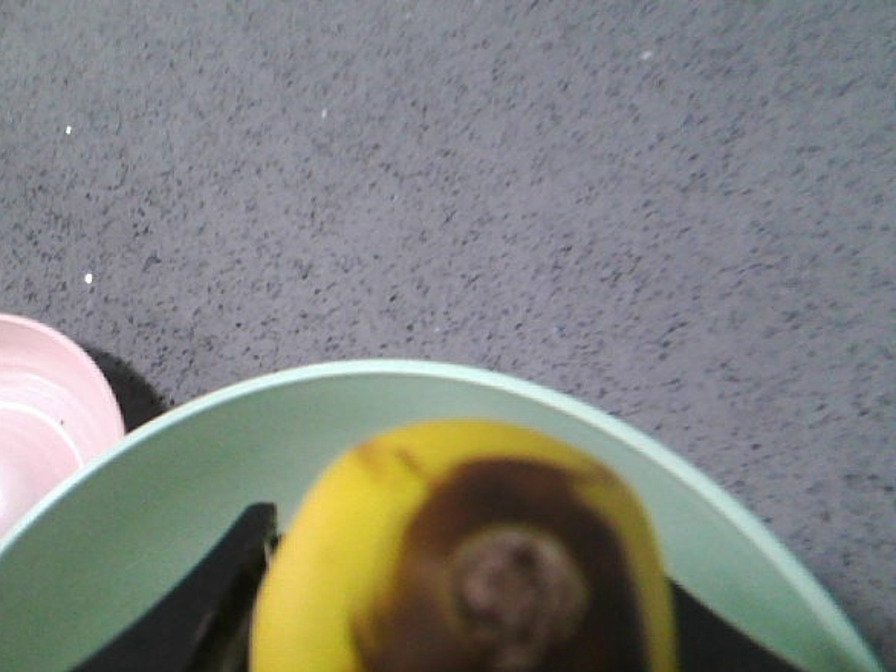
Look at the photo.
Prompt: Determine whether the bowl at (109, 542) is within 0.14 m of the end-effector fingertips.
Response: Yes

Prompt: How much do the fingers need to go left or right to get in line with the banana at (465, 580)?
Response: 0.003 m to the right

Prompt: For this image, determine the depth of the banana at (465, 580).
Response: About 0.068 m

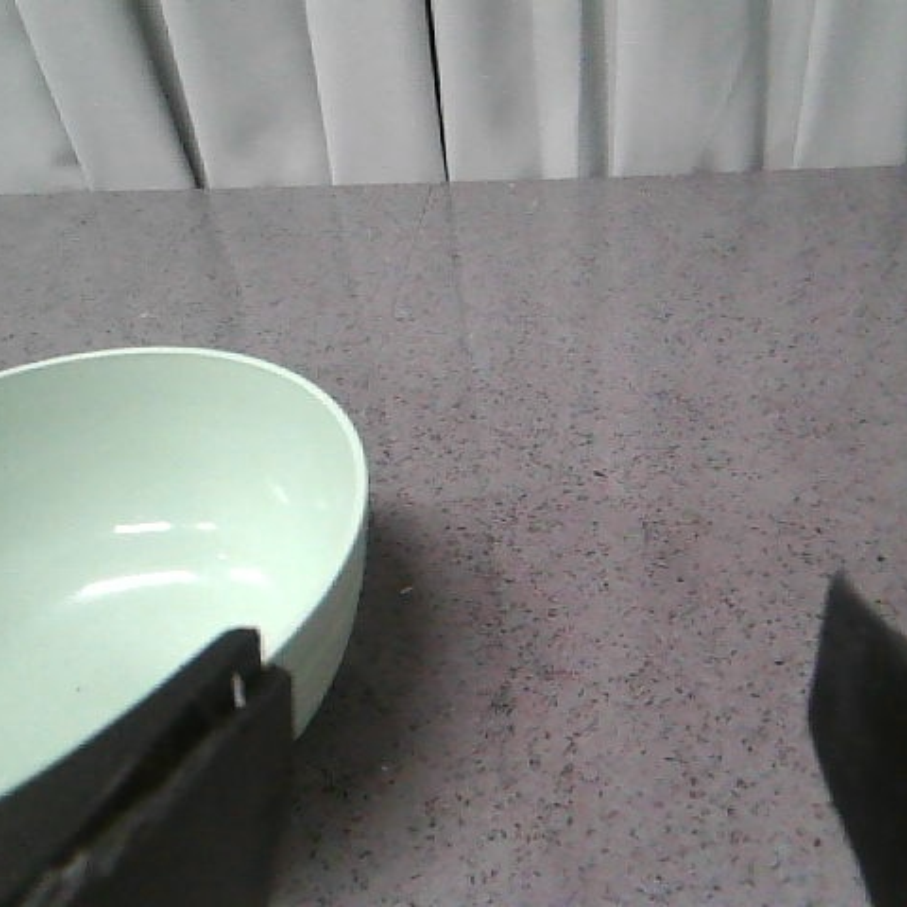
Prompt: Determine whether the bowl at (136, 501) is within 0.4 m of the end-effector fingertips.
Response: Yes

